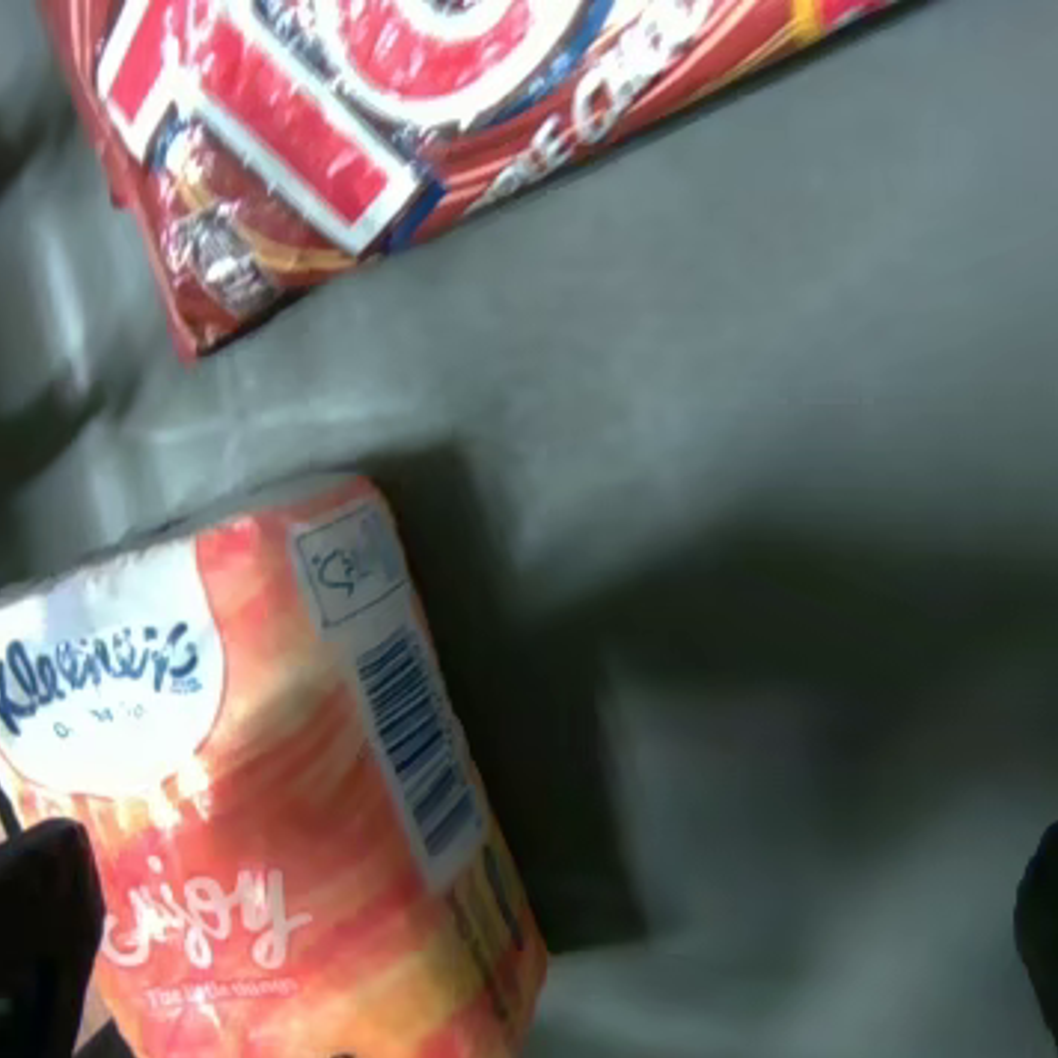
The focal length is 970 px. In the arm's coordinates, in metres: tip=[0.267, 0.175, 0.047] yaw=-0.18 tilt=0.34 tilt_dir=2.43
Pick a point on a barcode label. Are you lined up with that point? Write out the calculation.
Barcode label: at (411, 717)
Going straight down, the gripper lands at: (615, 742)
Offset right in the image ≈ -0.022 m
Offset up in the image ≈ 0.007 m
Image right, in the arm's axes = (cos(yaw), sin(yaw)) = (cos(-0.18), sin(-0.18)) = (0.984, -0.179)
Image up, in the arm's axes = (-sin(yaw), cos(yaw)) = (0.179, 0.984)
Move = offset right × image right + offset up × image up = -0.022 × (0.984, -0.179) + 0.007 × (0.179, 0.984) = (-0.020, 0.011) m
New position = tip + move = (0.267, 0.175) + (-0.020, 0.011) = (0.247, 0.186) m
Distance to move = √((-0.020)² + 0.011²) = 0.023 m
Lined up (within 0.02 m)? 0.023 ≥ 0.02, so no
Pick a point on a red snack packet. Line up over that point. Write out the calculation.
Red snack packet: at (313, 123)
Going straight down, the gripper lands at: (615, 742)
Offset right in the image ≈ -0.031 m
Offset up in the image ≈ 0.072 m
Image right, in the arm's axes = (cos(yaw), sin(yaw)) = (cos(-0.18), sin(-0.18)) = (0.984, -0.179)
Image up, in the arm's axes = (-sin(yaw), cos(yaw)) = (0.179, 0.984)
Move = offset right × image right + offset up × image up = -0.031 × (0.984, -0.179) + 0.072 × (0.179, 0.984) = (-0.018, 0.076) m
New position = tip + move = (0.267, 0.175) + (-0.018, 0.076) = (0.249, 0.251) m
Distance to move = √((-0.018)² + 0.076²) = 0.078 m
Lined up to begin with (within 0.02 m)? 0.078 ≥ 0.02, so no
